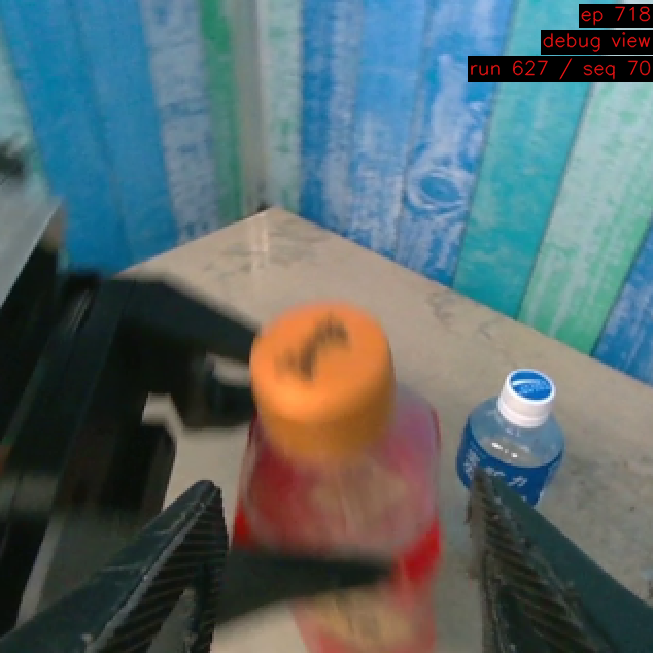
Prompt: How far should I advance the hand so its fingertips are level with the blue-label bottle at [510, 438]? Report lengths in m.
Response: 0.190 metres.

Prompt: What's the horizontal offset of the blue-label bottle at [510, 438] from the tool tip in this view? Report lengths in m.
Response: Right by 0.103 metres.

